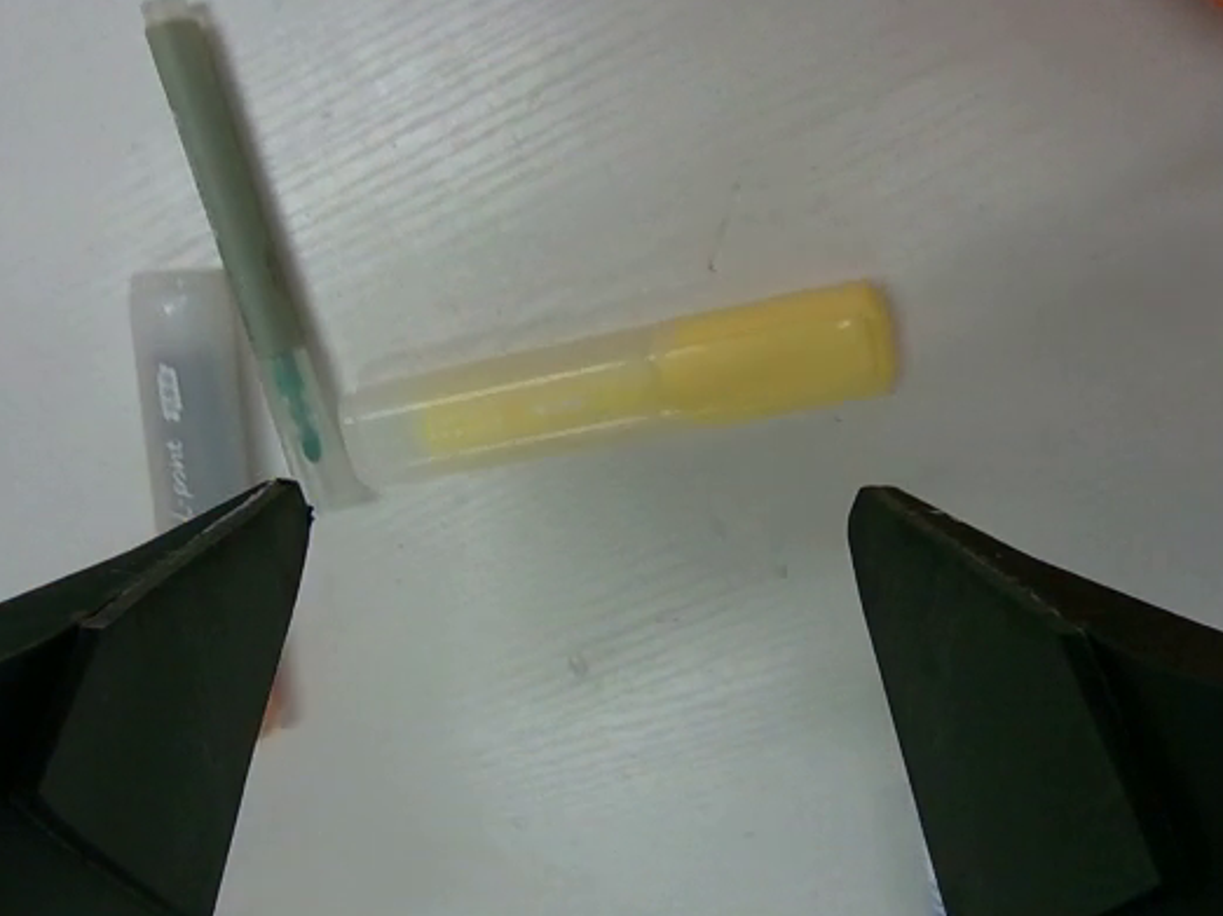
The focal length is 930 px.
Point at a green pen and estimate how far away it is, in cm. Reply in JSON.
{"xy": [230, 219], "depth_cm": 20.5}
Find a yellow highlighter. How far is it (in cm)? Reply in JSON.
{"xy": [629, 383], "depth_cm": 19.4}
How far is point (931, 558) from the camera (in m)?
0.115
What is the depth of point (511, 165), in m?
0.197
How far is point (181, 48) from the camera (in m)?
0.201
